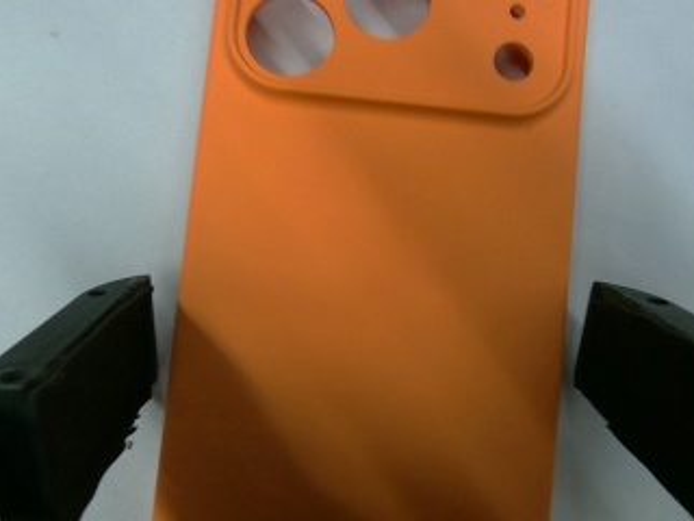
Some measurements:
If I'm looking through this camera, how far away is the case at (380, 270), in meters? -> 0.096 m
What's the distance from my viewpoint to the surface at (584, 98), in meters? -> 0.106 m
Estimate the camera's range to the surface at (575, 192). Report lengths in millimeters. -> 104 mm
